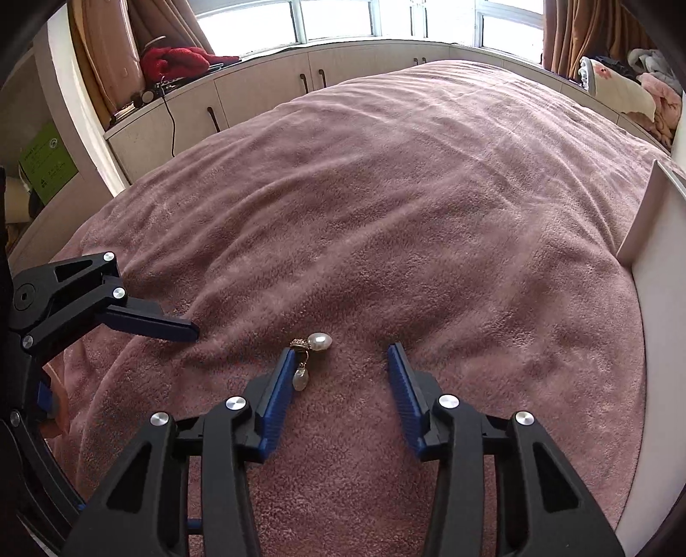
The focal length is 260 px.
<question>Quick one: depth of the spot at pixel x=484, y=234? Report lengths in centimetres. Leave out the unit.</question>
<answer>14.2</answer>
<question>nearer the camera? the pink plush bedspread at x=386, y=193 or the small pearl drop earring at x=320, y=341</question>
<answer>small pearl drop earring</answer>
<question>For this image, determine the depth of the spot at pixel x=437, y=440. Report lengths in centimetres. Leave out the unit.</question>
<answer>6.4</answer>
<question>Taking the spot at pixel x=187, y=426 as the closer one, how much farther is the spot at pixel x=255, y=205? Report lengths in centimetres. Leave out the unit.</question>
<answer>11.1</answer>
<question>Check which of the spot at pixel x=485, y=263 and the spot at pixel x=376, y=178 is farther from the camera.</question>
<answer>spot at pixel x=376, y=178</answer>
<question>In this photo, does the spot at pixel x=202, y=208 lie less than 10 centimetres from the point the shot was taken from? Yes or no?</question>
<answer>No</answer>
<question>How far is the pink plush bedspread at x=386, y=193 located from the small pearl drop earring at x=320, y=341? Report lengths in centimetres. Leave out the unit.</question>
<answer>10.9</answer>
<question>How far is the spot at pixel x=485, y=263 away from the spot at pixel x=187, y=426? Report lengths in centimetres. Leave out the unit.</question>
<answer>15.8</answer>
